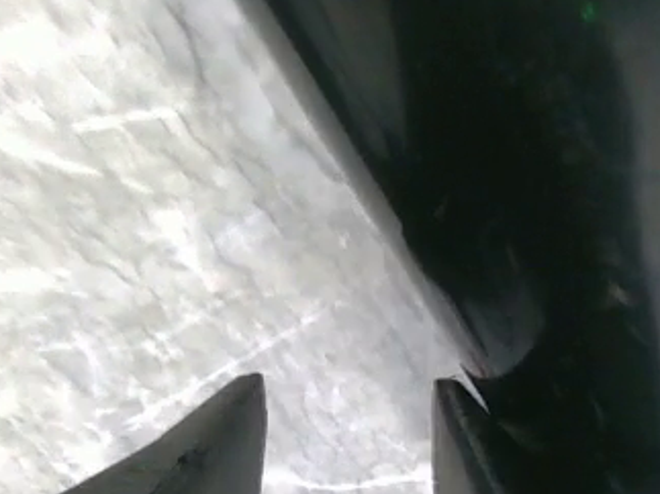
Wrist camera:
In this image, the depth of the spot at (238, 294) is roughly 0.278m.
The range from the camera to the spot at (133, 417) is 0.289m.
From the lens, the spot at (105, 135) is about 0.252m away.
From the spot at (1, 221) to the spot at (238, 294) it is 0.078m.
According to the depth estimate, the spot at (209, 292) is 0.276m from the camera.
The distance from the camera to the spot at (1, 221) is 0.257m.
